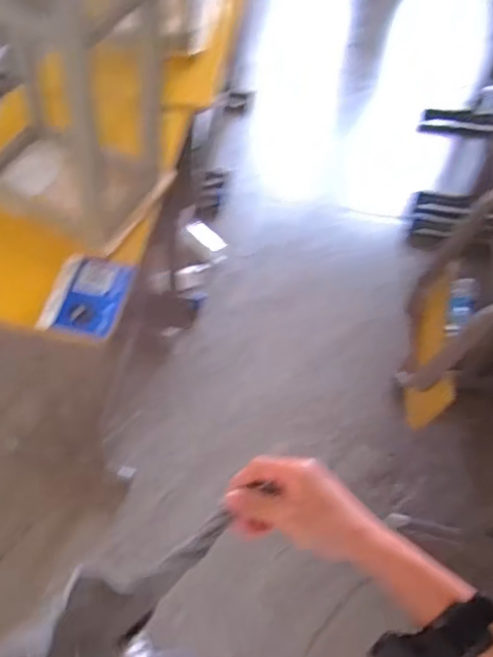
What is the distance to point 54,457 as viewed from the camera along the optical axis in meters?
1.456

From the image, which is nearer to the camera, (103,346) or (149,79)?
(149,79)

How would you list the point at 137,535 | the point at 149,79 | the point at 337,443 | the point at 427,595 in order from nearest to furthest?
the point at 427,595
the point at 149,79
the point at 137,535
the point at 337,443

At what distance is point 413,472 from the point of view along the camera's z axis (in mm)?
1614

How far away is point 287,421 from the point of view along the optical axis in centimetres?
175.4

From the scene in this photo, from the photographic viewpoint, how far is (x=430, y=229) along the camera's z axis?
84.48 inches

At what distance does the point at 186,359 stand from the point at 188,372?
0.148 feet

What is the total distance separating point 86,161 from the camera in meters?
0.923

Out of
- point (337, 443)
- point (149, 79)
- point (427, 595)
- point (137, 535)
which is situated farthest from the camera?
point (337, 443)

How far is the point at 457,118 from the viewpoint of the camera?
2.500 m

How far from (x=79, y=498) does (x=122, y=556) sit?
0.612 ft

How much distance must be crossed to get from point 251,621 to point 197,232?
47.56 inches

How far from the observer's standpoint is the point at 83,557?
4.575ft

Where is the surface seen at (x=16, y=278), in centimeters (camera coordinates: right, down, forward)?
(-43.9, -9.3, 108.7)

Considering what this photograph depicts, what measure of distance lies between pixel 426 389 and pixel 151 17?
0.812 m

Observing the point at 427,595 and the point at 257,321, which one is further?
the point at 257,321

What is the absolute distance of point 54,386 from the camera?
1.405 metres

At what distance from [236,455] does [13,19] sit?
117.4 cm

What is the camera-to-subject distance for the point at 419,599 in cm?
46.2

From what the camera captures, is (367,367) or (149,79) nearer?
(149,79)

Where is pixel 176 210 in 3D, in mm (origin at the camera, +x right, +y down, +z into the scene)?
(-213, -324, 1739)

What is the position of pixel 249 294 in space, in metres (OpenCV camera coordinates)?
(-0.005, -0.087, 1.814)

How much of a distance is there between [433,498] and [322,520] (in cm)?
122.9
